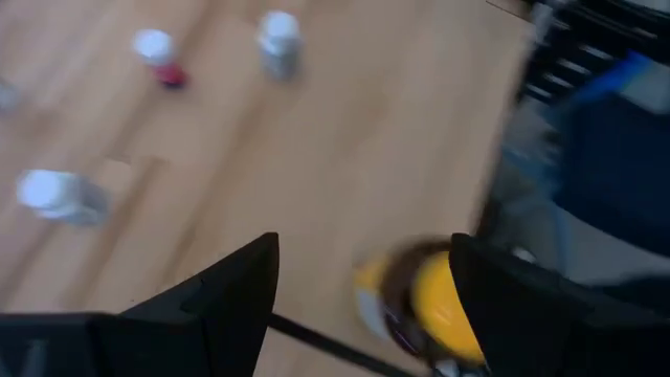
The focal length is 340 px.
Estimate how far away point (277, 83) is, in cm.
49.5
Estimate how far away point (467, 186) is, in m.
0.336
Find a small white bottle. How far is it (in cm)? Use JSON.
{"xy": [66, 199], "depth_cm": 34.6}
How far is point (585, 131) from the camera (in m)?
0.903
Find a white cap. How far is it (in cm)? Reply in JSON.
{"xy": [154, 45], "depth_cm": 39.8}
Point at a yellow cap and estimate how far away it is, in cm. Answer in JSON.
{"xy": [438, 308], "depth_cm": 16.5}
